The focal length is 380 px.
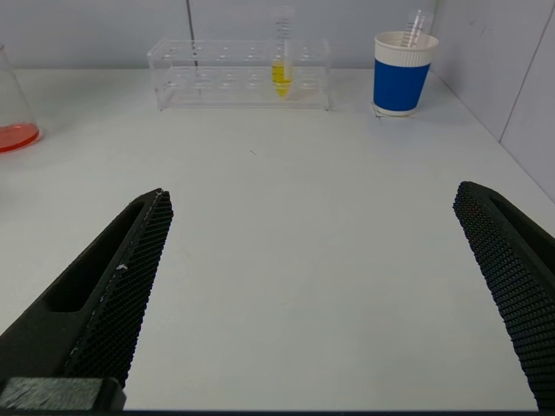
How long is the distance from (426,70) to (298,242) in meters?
0.30

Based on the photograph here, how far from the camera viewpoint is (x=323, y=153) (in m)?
0.43

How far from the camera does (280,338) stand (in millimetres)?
241

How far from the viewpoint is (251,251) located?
305mm

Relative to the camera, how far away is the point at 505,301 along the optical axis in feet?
0.31

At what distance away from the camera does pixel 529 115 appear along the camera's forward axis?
0.39 m

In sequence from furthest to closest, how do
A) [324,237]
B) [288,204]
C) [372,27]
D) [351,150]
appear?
[372,27], [351,150], [288,204], [324,237]

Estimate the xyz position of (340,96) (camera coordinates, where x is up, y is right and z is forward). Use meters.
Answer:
(0.164, 0.093, 0.556)

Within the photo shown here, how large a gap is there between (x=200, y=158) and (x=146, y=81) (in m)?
0.27

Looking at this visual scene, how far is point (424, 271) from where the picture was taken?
286 millimetres

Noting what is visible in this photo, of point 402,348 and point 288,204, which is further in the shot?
point 288,204

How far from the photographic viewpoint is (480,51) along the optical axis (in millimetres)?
486

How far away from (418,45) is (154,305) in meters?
0.44

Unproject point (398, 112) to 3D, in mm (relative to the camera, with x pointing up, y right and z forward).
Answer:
(127, 160, 497)

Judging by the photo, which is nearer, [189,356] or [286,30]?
[189,356]

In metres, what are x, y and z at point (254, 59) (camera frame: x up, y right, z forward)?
(0.261, -0.040, 0.666)

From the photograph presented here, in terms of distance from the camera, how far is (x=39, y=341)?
0.230 ft

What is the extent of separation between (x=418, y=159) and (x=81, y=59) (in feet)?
1.97

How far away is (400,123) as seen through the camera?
1.599ft

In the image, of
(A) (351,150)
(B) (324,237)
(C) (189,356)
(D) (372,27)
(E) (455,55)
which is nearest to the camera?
(C) (189,356)

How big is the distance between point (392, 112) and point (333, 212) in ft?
0.74

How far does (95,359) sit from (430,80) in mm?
651

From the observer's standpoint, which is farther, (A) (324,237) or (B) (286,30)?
(B) (286,30)
